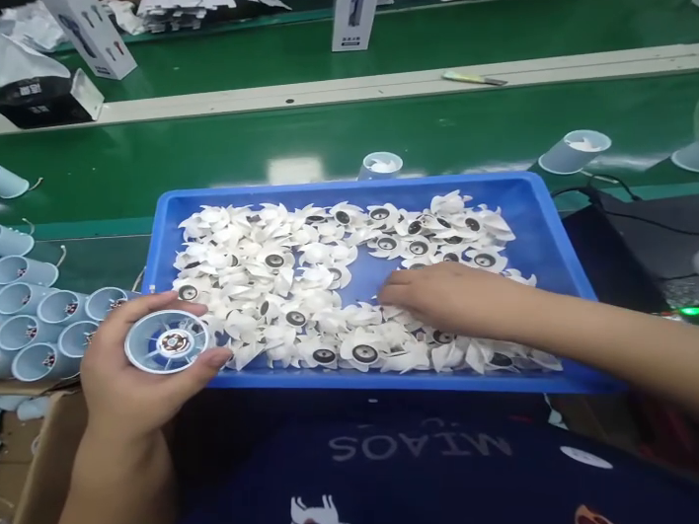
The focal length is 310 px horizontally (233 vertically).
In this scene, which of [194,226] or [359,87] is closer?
[194,226]

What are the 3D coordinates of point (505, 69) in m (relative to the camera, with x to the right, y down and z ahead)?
(0.262, -0.451, 0.634)

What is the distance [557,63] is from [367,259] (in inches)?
24.00

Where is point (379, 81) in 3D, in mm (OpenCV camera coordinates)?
(49, -438, 600)

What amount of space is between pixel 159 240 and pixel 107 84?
75.2 centimetres

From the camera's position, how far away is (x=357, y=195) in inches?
16.10

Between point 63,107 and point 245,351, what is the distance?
66.6cm

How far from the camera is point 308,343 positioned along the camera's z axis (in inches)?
13.35

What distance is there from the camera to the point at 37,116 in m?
0.466

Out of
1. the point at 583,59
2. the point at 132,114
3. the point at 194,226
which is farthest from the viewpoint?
the point at 583,59

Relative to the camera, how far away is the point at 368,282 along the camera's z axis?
422 mm

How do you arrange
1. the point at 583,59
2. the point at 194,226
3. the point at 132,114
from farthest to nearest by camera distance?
the point at 583,59
the point at 132,114
the point at 194,226

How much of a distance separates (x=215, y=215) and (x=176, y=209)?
6.0 cm

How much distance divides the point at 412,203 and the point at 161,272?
0.346m

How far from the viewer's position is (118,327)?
166 millimetres

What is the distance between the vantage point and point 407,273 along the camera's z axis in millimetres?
327

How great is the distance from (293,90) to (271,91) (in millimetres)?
43

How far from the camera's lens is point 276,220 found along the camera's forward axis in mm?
373

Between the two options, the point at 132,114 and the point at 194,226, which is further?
the point at 132,114

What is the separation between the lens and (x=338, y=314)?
33.8 cm

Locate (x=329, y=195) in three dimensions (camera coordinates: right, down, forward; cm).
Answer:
(-2.8, -11.2, 40.3)

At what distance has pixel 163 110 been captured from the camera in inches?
21.44
